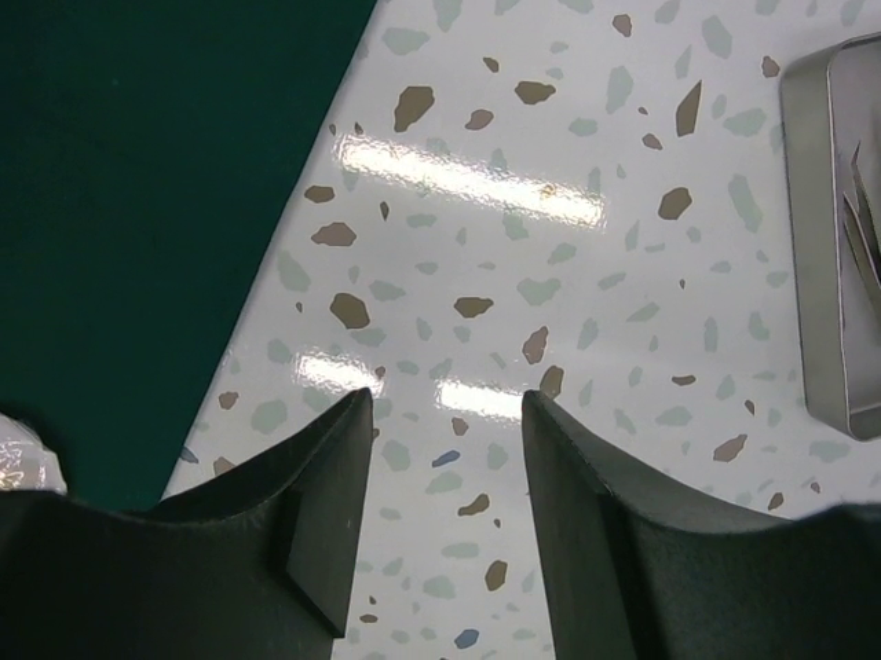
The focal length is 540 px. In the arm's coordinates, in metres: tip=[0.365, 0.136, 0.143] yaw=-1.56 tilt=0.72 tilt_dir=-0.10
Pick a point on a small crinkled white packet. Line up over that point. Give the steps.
Small crinkled white packet: pixel (29, 466)
Going straight down, the gripper lands at: (424, 331)
Offset right in the picture ~ -0.195 m
Offset up in the picture ~ -0.064 m
Picture right, in the arm's axes = (cos(yaw), sin(yaw)) = (cos(-1.56), sin(-1.56)) = (0.011, -1.000)
Picture up, in the arm's axes = (-sin(yaw), cos(yaw)) = (1.000, 0.011)
Move = offset right * picture right + offset up * picture up = -0.195 * (0.011, -1.000) + (-0.064) * (1.000, 0.011) = (-0.066, 0.194) m
Target = tip + move = (0.365, 0.136) + (-0.066, 0.194) = (0.299, 0.330) m
Distance to move = sqrt((-0.066)**2 + 0.194**2) = 0.205 m
Lined up before moving (within 0.02 m)? 0.205 >= 0.02, so no
